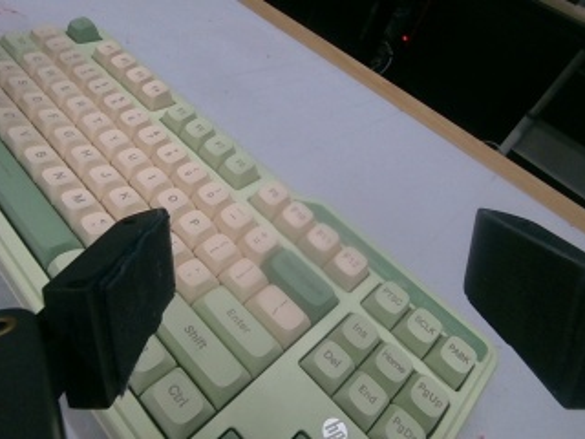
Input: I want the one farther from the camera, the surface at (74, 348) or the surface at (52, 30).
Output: the surface at (52, 30)
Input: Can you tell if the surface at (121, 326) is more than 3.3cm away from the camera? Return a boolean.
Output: true
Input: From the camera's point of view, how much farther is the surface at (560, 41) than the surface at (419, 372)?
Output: 116.1cm
